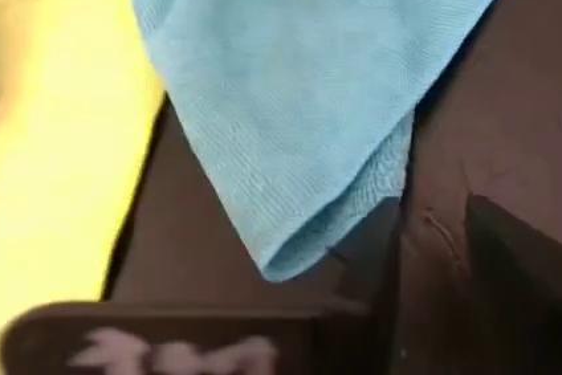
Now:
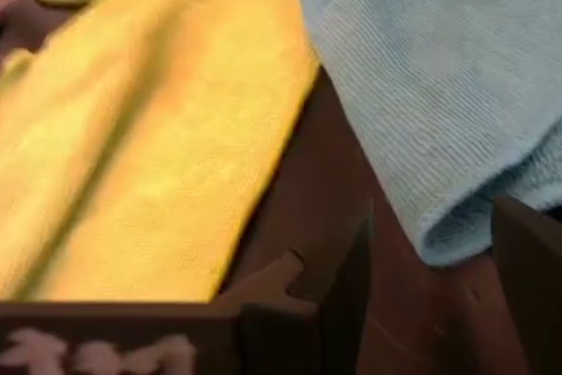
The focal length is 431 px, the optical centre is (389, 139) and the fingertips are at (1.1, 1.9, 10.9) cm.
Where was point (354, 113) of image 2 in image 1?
[200, 151]
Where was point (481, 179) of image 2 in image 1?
[307, 217]
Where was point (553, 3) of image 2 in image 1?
[375, 26]
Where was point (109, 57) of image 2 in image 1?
out of view
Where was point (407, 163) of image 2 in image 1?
[248, 201]
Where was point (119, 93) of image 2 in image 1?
out of view
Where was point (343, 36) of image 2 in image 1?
[181, 65]
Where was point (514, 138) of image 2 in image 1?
[336, 173]
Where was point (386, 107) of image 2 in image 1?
[227, 145]
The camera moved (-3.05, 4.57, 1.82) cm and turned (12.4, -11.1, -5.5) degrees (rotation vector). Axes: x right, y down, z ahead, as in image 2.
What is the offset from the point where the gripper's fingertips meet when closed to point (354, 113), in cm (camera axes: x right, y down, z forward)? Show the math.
Same point in image 1: (200, 151)
Lens distortion: small
Corrected for the turn = (200, 151) rotated by (-12.4, 11.1, 5.5) degrees = (285, 229)
Disparity in y = 229 - 113 = 116 px
Pixels from centre = 229 - 139 = 90 px
Depth = (focal length * move down - pixels from centre * move ahead) / disparity = (431 * 4.57 - 90 * 1.82) / 116 = (1969.67 - 163.8) / 116 = 1805.87 / 116 = 15.6 cm
Right of the camera = (x - centre x) * depth / focal length = (354 - 389) * 15.6 / 431 = -1.3 cm
Down from the camera = (y - centre y) * depth / focal length = (113 - 139) * 15.6 / 431 = -0.9 cm
From the fingertips = (right, down, depth) - fingertips = (-1.3, -0.9, 15.6) - (1.1, 1.9, 10.9) = (-2.4, -2.8, 4.7) cm
Between the fingers? no
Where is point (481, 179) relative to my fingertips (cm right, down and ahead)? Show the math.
Same point in image 1: (307, 217)
Lens distortion: small
Corrected for the turn = (307, 217) rotated by (-12.4, 11.1, 5.5) degrees = (377, 312)
Disparity in y = 312 - 179 = 133 px
Pixels from centre = 312 - 139 = 173 px
Depth = (focal length * move down - pixels from centre * move ahead) / disparity = (431 * 4.57 - 173 * 1.82) / 133 = (1969.67 - 314.86) / 133 = 1654.81 / 133 = 12.4 cm
Right of the camera = (x - centre x) * depth / focal length = (481 - 389) * 12.4 / 431 = 2.6 cm
Down from the camera = (y - centre y) * depth / focal length = (179 - 139) * 12.4 / 431 = 1.2 cm
From the fingertips = (right, down, depth) - fingertips = (2.6, 1.2, 12.4) - (1.1, 1.9, 10.9) = (1.5, -0.7, 1.5) cm
Between the fingers? no
